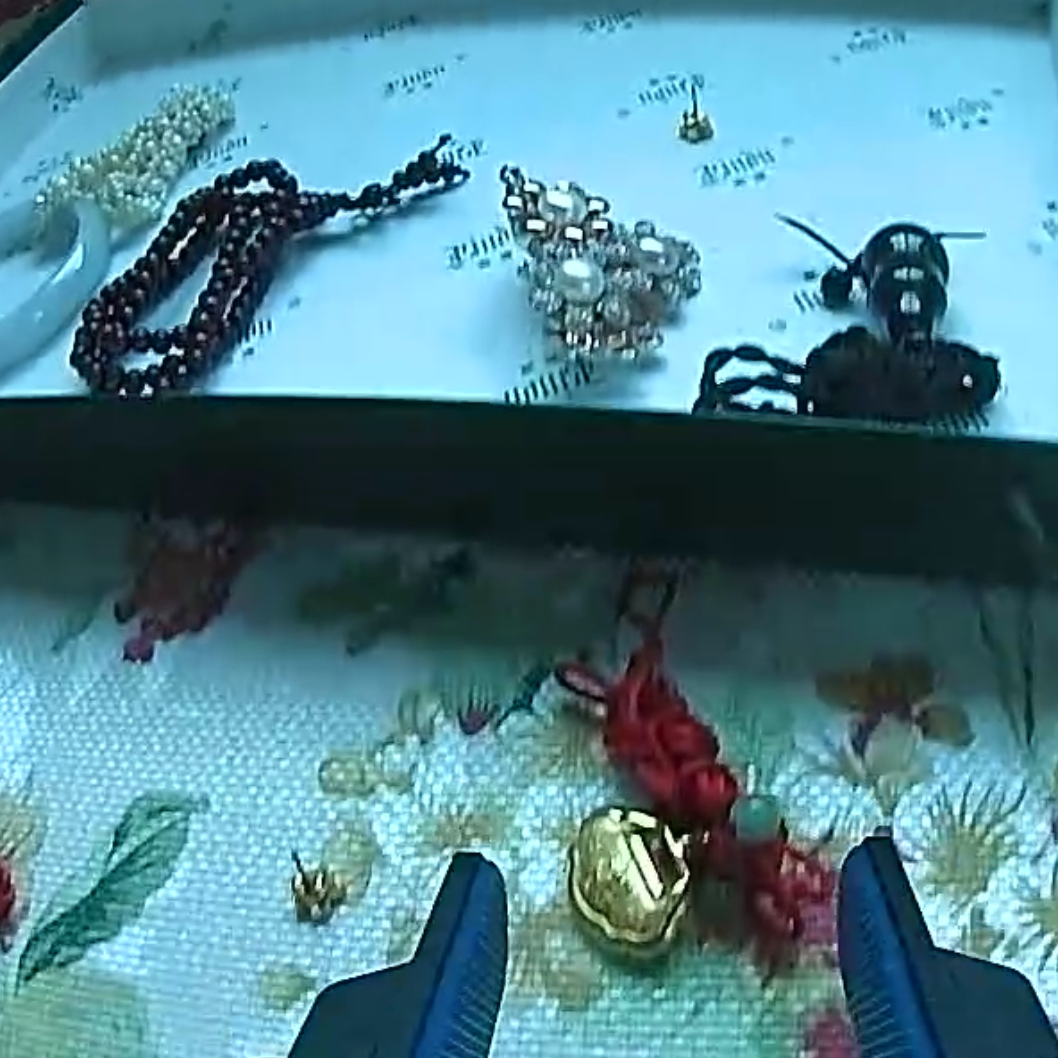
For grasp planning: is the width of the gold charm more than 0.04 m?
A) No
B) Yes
A)
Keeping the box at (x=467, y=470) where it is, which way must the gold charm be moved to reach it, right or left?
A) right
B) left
B)
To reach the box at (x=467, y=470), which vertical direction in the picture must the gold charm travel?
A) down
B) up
B)
